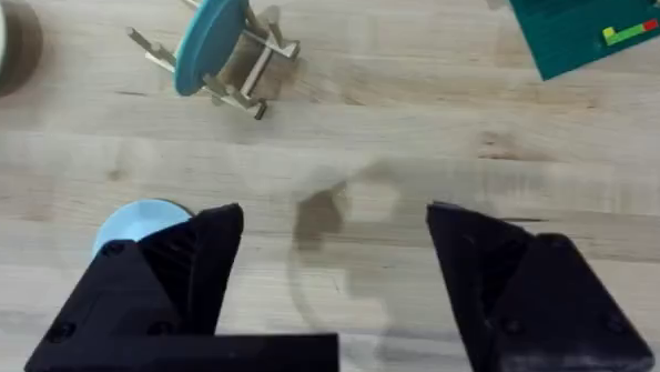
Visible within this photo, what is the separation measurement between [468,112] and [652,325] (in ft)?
0.87

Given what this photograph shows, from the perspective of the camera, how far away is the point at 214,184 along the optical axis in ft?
1.33

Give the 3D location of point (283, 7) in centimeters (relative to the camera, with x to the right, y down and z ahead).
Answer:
(-4.7, -18.0, 40.9)

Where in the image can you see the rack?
(233, 58)

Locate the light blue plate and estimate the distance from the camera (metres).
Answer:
(139,222), 0.404 metres

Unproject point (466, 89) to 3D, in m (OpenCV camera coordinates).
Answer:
(0.134, -0.095, 0.398)

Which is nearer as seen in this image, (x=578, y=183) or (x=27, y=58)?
(x=578, y=183)

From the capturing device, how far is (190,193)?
407 millimetres

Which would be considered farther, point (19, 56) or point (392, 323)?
point (19, 56)

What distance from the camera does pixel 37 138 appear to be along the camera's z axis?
0.42m

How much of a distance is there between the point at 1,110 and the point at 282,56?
29.6 centimetres

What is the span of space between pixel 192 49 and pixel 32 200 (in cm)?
25.8

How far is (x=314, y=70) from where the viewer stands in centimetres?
40.6

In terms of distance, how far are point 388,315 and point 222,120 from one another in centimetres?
25.4

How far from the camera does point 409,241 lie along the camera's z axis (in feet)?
1.30

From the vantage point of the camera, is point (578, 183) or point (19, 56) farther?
point (19, 56)

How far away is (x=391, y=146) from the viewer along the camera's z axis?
0.40 metres

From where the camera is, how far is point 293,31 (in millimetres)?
408

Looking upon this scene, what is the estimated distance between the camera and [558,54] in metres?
0.39
